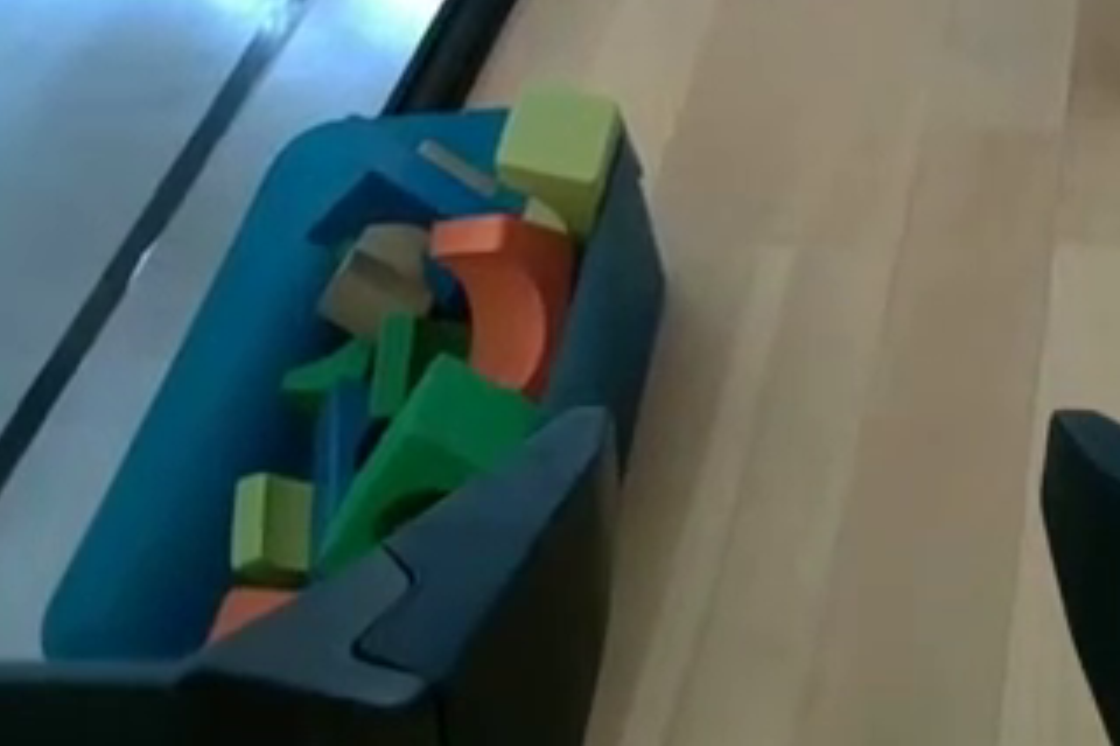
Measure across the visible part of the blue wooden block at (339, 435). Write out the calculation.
Actual size ≈ 4.5 cm
Opposite edges: (312, 528), (355, 384)
Size in the image = √((355 - 312)² + (528 - 384)²) = 150 px
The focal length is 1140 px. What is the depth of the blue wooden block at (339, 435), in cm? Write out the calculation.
Distance = focal length × actual size / size in the image = 1140 × 4.5 / 150 = 34.2 cm
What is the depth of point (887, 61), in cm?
42.1
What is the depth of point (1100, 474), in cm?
9.1
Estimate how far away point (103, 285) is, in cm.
190.5
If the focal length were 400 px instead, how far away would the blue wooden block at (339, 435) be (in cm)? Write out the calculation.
Distance = focal length × actual size / size in the image = 400 × 4.5 / 150 = 12.0 cm
